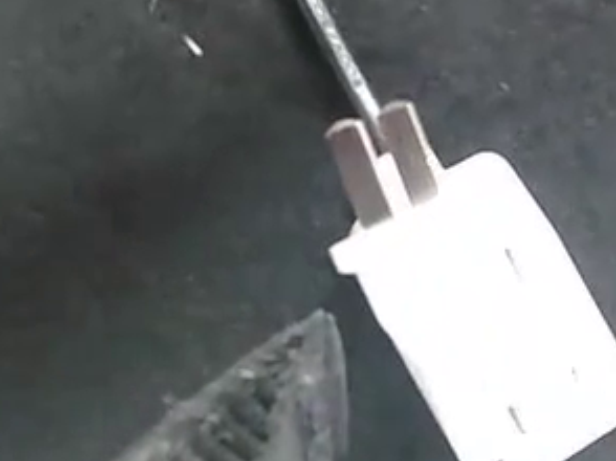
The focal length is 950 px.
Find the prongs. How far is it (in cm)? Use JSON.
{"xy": [411, 154], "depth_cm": 14.5}
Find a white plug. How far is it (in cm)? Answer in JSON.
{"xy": [493, 319], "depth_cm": 14.8}
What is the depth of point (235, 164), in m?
0.16
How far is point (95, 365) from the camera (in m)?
0.15
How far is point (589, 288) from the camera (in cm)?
17.1
